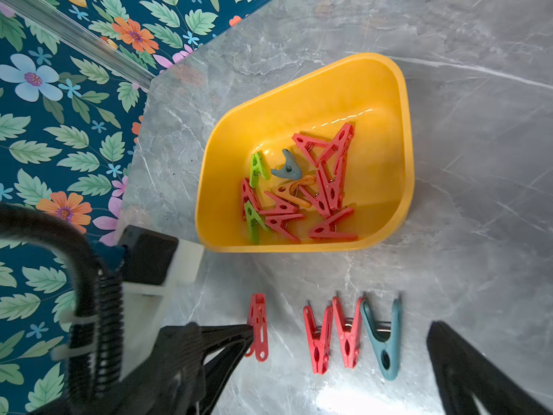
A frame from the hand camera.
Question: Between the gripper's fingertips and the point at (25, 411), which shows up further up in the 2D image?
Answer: the gripper's fingertips

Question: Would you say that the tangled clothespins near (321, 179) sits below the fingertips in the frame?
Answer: no

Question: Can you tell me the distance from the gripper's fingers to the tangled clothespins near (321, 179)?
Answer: about 182 mm

